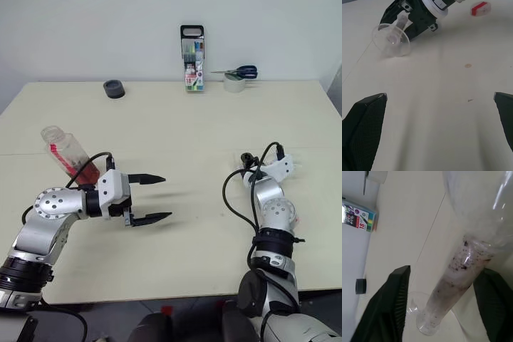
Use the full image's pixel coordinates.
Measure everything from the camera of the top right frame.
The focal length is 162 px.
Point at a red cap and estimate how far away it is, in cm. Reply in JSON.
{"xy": [479, 8], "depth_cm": 31.7}
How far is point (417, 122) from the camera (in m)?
0.205
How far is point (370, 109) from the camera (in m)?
0.077
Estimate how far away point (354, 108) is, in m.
0.075
